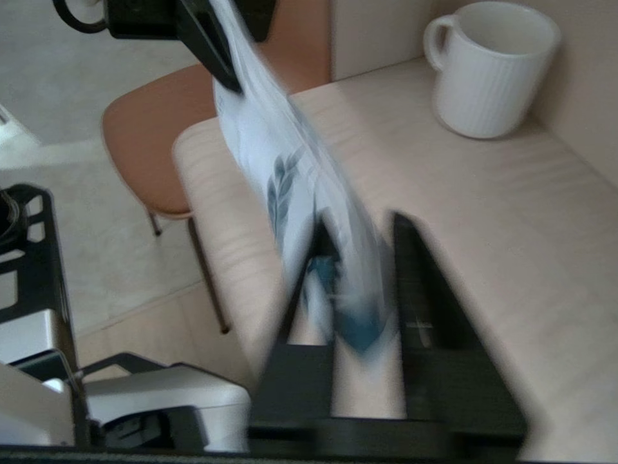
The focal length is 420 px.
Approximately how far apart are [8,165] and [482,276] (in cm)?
190.2

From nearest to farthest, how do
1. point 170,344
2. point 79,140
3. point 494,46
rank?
point 494,46 < point 170,344 < point 79,140

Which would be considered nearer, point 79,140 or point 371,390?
point 371,390

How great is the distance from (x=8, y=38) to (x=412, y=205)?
2.698 m

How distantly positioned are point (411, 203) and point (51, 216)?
1.665ft

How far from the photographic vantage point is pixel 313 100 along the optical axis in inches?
18.07

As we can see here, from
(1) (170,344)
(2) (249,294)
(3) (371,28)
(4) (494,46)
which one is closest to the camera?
(2) (249,294)

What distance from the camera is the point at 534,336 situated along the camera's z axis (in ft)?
0.935

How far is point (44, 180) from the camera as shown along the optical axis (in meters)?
1.600

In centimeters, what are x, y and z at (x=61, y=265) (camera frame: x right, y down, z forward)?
(-33.2, 4.5, 57.2)

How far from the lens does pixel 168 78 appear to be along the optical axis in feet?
3.359

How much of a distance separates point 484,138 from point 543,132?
6.7 cm

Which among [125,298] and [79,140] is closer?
[125,298]

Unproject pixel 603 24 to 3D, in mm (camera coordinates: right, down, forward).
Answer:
(248, -174, 333)

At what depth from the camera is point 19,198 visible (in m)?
0.598

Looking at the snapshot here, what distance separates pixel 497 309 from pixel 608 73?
23.1 centimetres

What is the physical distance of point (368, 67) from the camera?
0.485 metres

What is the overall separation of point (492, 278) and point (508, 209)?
0.080m

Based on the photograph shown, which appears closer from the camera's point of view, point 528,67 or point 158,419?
point 528,67

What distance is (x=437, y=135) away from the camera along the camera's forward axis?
0.421 meters

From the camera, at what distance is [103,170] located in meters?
1.612

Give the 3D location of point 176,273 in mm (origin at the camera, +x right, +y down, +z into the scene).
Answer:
(-407, 128, 1305)

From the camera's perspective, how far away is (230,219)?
374 millimetres
